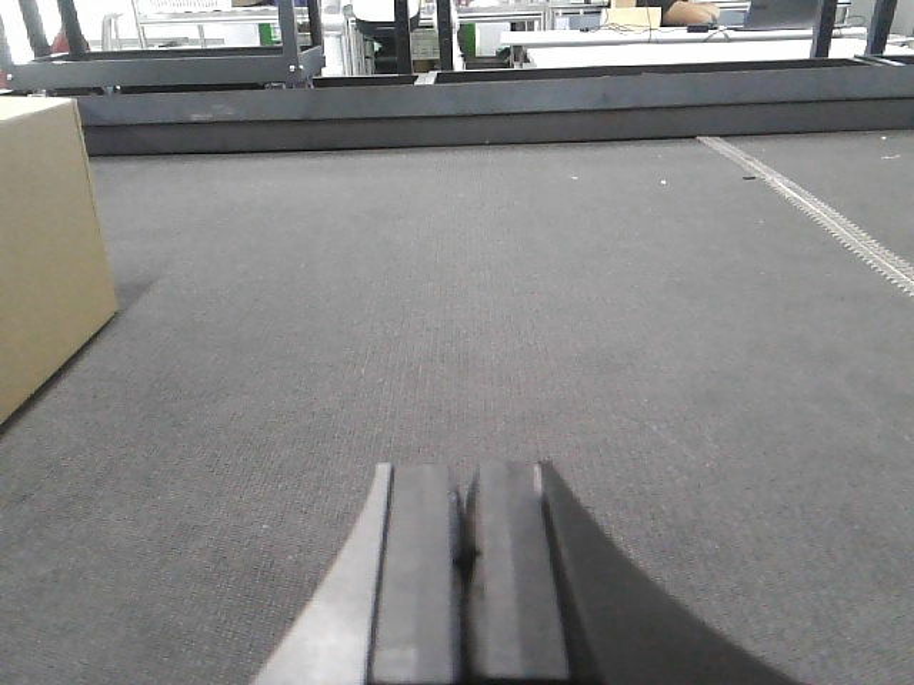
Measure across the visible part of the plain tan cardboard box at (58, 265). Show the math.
Real size ~ 16.8 cm
Edge pixels: (58, 99), (58, 368)
Size in the image = 368 - 99 = 269 px
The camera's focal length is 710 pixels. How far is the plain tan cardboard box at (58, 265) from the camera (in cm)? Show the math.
Distance from the camera = focal length * real size / size in the image = 710 * 16.8 / 269 = 44.3 cm
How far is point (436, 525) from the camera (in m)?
0.093
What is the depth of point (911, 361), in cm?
39.2
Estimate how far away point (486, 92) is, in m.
0.932
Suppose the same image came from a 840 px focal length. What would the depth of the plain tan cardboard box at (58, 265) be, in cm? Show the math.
Distance from the camera = focal length * real size / size in the image = 840 * 16.8 / 269 = 52.5 cm
